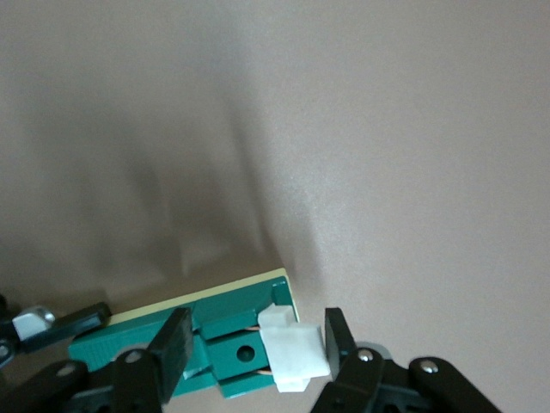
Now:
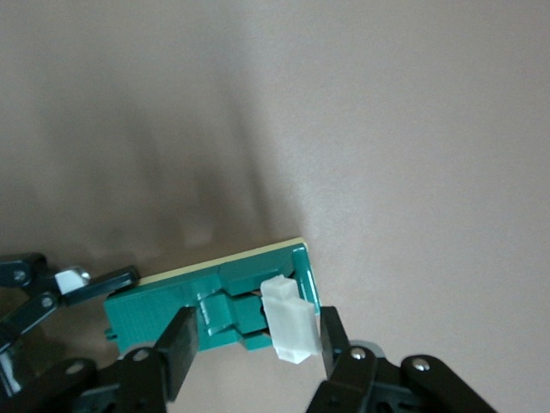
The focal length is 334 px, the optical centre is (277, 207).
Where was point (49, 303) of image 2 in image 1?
[5, 352]
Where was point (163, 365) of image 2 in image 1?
on the gripper
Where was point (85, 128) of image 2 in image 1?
[50, 157]
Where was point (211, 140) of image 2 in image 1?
[186, 168]
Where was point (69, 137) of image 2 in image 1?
[32, 166]
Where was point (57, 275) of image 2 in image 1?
[15, 320]
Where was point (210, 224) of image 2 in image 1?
[187, 257]
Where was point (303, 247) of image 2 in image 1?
[284, 280]
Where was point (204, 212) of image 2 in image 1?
[179, 244]
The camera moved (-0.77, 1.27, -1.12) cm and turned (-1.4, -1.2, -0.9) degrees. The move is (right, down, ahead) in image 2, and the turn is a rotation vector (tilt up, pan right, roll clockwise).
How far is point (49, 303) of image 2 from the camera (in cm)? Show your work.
Same point in image 1: (5, 352)
Lens distortion: small
With the camera's turn undone = (5, 352) rotated by (1.4, 1.2, 0.9) degrees = (17, 336)
Disparity in y = 336 - 303 = 33 px
Pixels from centre = 336 - 207 = 129 px
Depth = (focal length * move down - pixels from centre * move ahead) / disparity = (334 * 1.27 - 129 * (-1.12)) / 33 = (424.18 - (-144.48)) / 33 = 568.66 / 33 = 17.2 cm
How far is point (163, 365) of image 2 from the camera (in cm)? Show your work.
Same point in image 1: it moves with the camera, so can't triangulate
Depth ~ 11.8 cm
